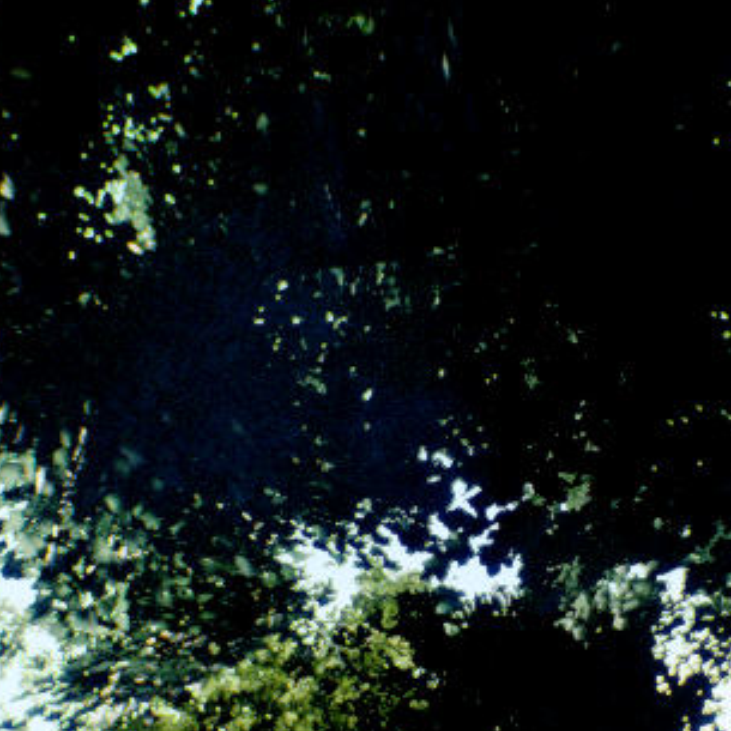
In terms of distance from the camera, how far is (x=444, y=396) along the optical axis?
6.20 m

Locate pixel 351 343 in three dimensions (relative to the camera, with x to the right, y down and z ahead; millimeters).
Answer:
(-122, -200, 10363)

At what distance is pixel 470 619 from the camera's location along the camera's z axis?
116 feet

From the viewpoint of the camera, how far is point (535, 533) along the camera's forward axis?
7796 mm

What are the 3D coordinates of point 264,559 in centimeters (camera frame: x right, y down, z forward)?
(-186, 375, 1467)

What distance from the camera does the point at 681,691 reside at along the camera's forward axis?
3250cm

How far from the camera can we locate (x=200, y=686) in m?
13.9

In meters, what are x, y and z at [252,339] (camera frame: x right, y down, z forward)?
(-0.83, -0.14, 6.37)

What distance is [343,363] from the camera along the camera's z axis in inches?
422

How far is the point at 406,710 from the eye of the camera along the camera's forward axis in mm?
36911

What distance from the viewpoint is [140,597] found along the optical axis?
11.2 meters

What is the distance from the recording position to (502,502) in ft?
26.1
